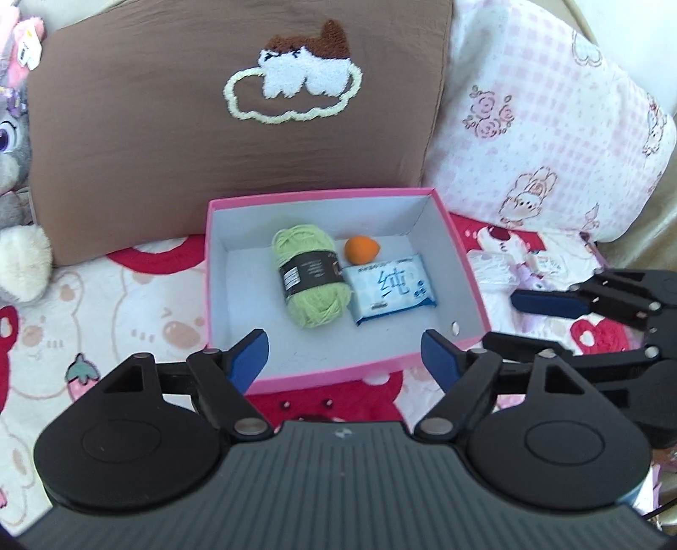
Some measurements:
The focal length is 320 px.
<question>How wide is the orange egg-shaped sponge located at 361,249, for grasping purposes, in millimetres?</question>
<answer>53mm.</answer>
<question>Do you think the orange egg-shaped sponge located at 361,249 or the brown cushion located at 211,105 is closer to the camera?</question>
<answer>The brown cushion.</answer>
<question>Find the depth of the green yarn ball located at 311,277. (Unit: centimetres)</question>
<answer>35.2cm.</answer>
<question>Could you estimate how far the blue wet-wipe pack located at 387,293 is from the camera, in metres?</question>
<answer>0.413m.</answer>
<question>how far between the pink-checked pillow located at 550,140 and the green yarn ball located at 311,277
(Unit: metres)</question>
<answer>0.426m.</answer>
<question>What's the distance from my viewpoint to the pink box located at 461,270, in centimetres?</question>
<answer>36.1cm.</answer>
